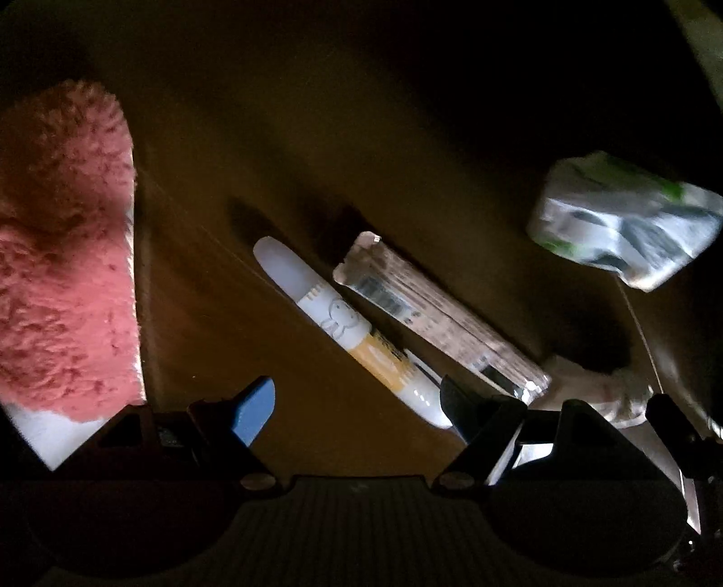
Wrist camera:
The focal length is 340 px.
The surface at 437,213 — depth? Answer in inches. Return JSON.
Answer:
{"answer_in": 5.9}
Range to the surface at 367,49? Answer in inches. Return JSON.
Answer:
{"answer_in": 4.8}
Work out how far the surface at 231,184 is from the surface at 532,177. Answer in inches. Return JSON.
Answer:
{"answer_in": 5.9}
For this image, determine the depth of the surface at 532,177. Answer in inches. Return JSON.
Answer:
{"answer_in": 5.2}
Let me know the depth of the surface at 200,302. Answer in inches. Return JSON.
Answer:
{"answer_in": 7.9}
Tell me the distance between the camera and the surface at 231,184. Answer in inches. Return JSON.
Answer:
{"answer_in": 6.5}
